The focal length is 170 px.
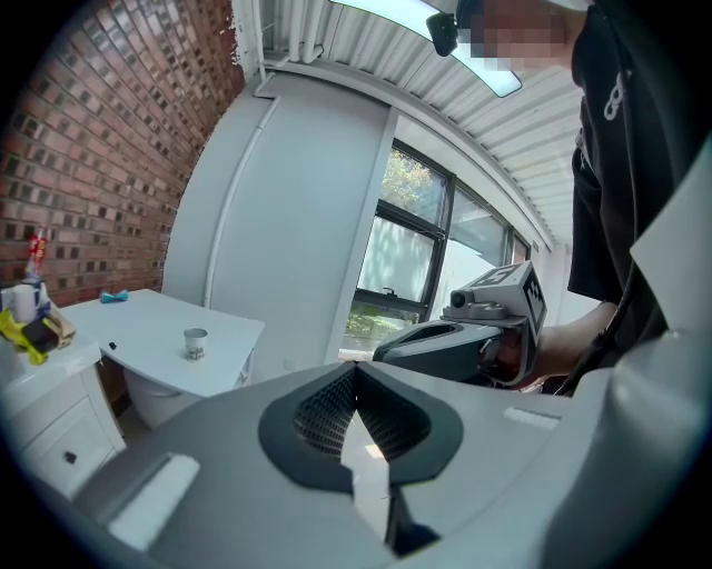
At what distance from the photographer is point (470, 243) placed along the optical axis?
1.981m

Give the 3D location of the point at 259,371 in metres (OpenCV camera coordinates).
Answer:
(-0.703, 0.660, 1.040)

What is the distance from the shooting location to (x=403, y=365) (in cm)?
9.7

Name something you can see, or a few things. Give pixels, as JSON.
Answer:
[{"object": "cup", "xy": [197, 343]}]

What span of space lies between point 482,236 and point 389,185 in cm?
161.2

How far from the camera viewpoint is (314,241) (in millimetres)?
1082

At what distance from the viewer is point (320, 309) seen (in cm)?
113.2

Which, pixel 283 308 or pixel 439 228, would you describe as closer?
pixel 283 308

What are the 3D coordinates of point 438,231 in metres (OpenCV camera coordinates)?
(0.899, -0.545, 1.671)

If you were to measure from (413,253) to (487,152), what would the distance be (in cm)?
157.5

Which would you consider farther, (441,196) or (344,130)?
(441,196)

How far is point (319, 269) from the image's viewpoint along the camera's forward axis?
1.108 metres

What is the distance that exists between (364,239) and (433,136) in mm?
1350

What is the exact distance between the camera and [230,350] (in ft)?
1.642

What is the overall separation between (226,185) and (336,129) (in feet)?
3.008

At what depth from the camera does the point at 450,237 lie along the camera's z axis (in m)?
1.855

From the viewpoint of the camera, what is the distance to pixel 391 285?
1625 mm

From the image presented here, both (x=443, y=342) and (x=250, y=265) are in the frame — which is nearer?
(x=443, y=342)
